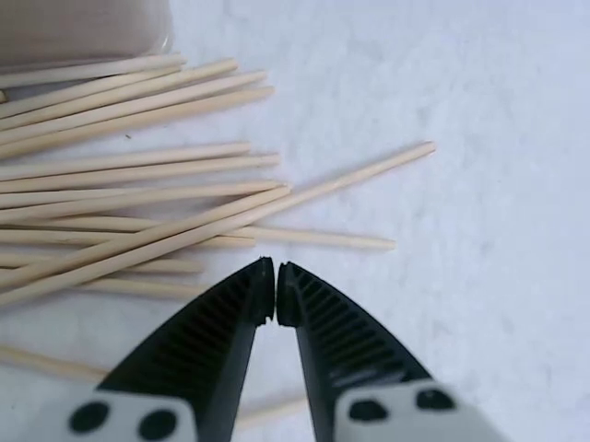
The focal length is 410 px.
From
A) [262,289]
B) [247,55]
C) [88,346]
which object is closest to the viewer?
[262,289]

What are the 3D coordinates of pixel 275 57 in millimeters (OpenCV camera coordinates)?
(-13, -78, 199)

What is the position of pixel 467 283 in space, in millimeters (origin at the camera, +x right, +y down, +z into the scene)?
(75, 28, 191)

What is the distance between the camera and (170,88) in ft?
0.62

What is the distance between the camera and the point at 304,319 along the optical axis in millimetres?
107

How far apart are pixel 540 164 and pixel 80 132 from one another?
0.21m

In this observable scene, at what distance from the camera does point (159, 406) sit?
0.244ft

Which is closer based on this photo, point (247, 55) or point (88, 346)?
point (88, 346)

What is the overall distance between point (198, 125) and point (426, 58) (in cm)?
11.8

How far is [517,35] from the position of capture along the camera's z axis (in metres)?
0.22

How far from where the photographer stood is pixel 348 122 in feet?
0.65

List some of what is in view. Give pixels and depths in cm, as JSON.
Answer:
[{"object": "table", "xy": [478, 185], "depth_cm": 20.1}]

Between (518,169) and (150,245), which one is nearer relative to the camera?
(150,245)

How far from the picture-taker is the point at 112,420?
0.07 meters

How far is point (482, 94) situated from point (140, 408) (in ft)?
0.68

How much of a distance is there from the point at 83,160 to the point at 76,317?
6.4 centimetres

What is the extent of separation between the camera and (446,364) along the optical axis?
18.2 cm

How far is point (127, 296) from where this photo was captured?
0.17 metres
